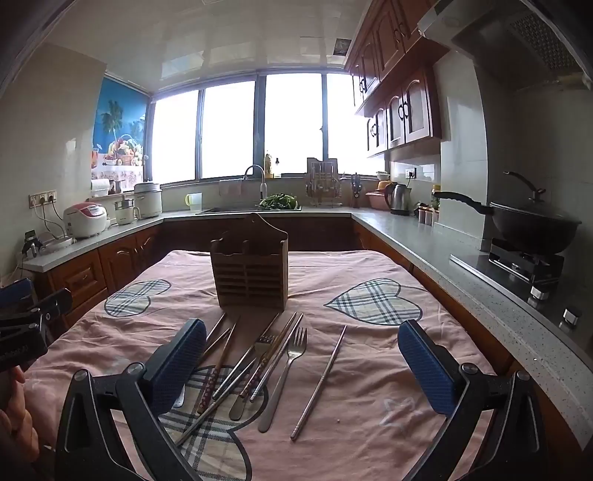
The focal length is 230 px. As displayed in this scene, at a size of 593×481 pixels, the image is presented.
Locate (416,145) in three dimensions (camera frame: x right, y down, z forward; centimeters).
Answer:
(68.1, -64.3, 111.4)

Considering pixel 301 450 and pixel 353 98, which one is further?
pixel 353 98

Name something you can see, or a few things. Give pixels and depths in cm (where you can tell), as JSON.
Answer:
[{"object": "pink tablecloth", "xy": [370, 351], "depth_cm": 31.4}, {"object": "wooden utensil holder", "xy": [250, 272], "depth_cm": 42.4}, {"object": "fork", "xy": [287, 364], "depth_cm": 29.2}, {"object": "kettle", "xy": [398, 197], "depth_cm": 148.3}, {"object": "wok", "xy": [534, 221]}]

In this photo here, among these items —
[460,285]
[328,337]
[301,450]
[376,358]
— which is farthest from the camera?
[460,285]

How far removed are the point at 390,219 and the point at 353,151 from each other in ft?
3.814

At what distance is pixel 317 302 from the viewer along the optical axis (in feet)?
1.548

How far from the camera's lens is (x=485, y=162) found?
565 mm

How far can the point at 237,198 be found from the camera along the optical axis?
1.997m

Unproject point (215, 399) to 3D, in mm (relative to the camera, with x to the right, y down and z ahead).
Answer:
(-106, 178, 224)

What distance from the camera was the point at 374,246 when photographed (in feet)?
3.389

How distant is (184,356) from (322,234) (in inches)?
58.81

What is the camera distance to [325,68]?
1769 millimetres

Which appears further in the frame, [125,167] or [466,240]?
[125,167]

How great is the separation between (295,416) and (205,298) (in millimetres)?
345

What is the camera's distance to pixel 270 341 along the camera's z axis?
0.343 meters

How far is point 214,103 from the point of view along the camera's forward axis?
75.97 inches

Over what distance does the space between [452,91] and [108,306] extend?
1400 mm

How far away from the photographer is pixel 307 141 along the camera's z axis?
2.066 m
